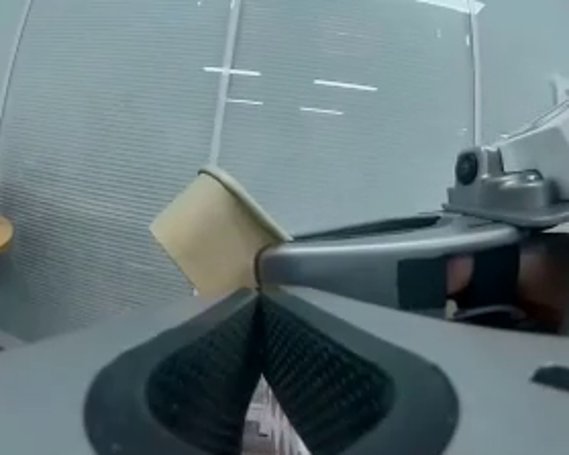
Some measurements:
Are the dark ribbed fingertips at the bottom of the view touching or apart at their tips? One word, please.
Touching
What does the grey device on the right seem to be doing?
Holding a tan, squarish object
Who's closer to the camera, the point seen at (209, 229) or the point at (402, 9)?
The point seen at (209, 229)
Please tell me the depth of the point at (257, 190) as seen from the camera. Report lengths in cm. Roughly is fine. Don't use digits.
One hundred seventeen centimetres
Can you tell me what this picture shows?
A close-up view past dark, ribbed gripper fingers shows another grey gripper or arm by a tan, squarish object, with large pale panels behind.
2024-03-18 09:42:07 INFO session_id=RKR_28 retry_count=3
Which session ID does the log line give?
The session ID is RKR_28.
